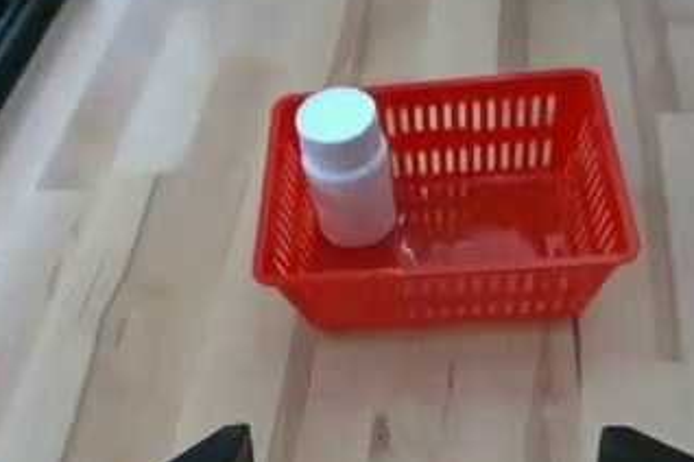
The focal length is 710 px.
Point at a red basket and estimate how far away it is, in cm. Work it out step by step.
Location: (511, 240)
Endpoints: (431, 83), (451, 322)
Size in the image = sqrt((451 - 431)^2 + (322 - 83)^2) = 240 px
True size ≈ 11.5 cm
Distance from the camera = focal length * true size / size in the image = 710 * 11.5 / 240 = 34.0 cm
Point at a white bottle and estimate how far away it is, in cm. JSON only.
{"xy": [345, 155], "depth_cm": 30.5}
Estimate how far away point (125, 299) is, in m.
0.366
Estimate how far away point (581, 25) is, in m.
0.436
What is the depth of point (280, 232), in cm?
31.3
